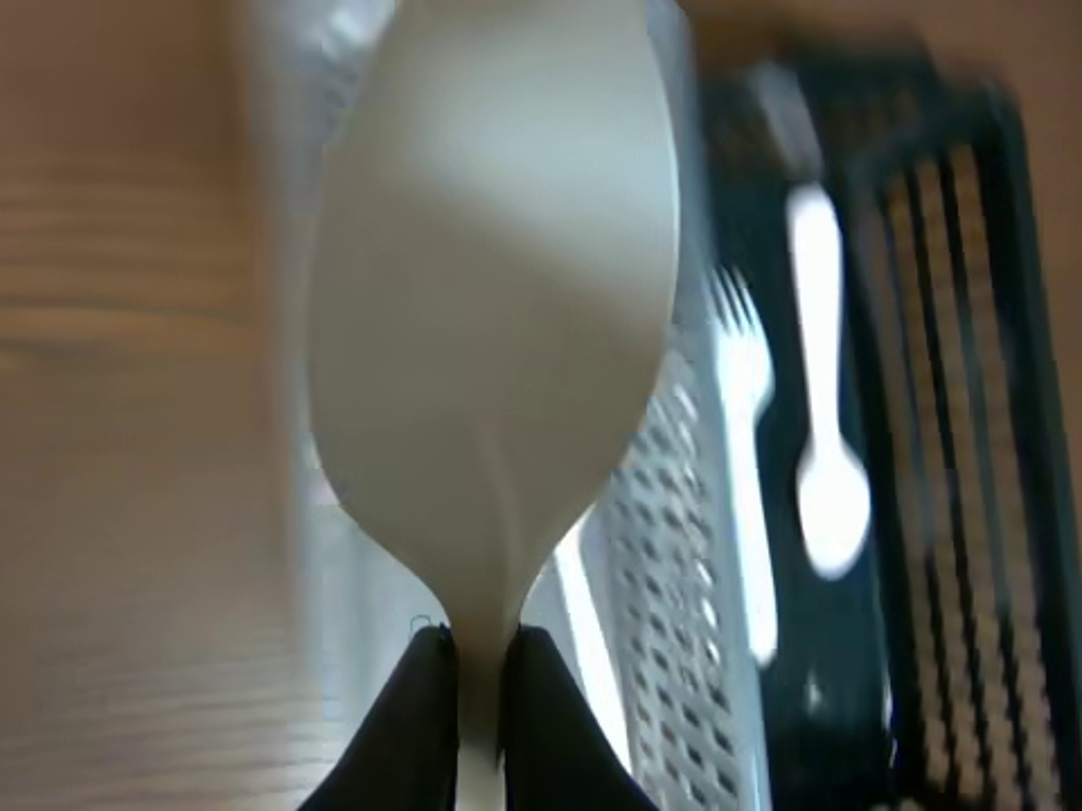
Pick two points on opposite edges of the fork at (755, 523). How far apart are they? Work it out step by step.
Actual size: about 16.6 cm
Edges: (737, 274), (766, 661)
Apparent size = sqrt((766 - 737)^2 + (661 - 274)^2) = 388 px
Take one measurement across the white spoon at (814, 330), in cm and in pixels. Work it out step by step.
Actual size: about 17.1 cm
Edges: (799, 187), (842, 576)
Apparent size = sqrt((842 - 799)^2 + (576 - 187)^2) = 391 px
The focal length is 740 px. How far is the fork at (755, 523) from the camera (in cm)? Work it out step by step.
Distance from the camera = focal length * actual size / apparent size = 740 * 16.6 / 388 = 31.7 cm
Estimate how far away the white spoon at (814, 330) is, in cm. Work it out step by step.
Distance from the camera = focal length * actual size / apparent size = 740 * 17.1 / 391 = 32.4 cm
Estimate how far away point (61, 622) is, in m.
0.27
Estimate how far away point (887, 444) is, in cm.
30.5
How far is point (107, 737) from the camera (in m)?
0.27
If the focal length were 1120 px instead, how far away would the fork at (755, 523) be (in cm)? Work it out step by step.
Distance from the camera = focal length * actual size / apparent size = 1120 * 16.6 / 388 = 47.9 cm
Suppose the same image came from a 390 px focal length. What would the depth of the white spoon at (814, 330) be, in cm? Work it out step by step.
Distance from the camera = focal length * actual size / apparent size = 390 * 17.1 / 391 = 17.1 cm
